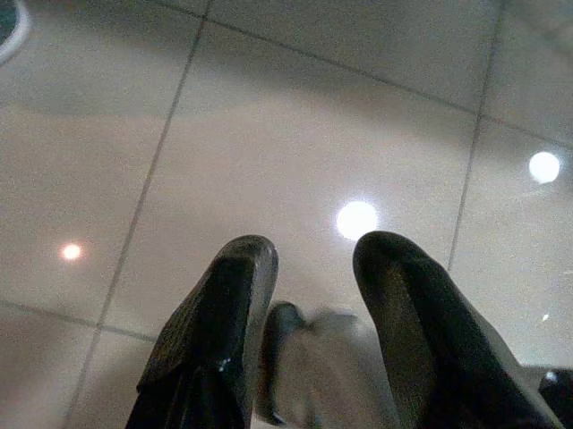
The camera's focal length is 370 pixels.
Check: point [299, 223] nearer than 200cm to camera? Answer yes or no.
Yes.
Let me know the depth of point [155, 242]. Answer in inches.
That's 22.9in.
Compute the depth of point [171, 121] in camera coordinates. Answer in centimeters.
About 59.9cm from the camera.
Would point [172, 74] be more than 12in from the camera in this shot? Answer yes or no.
Yes.
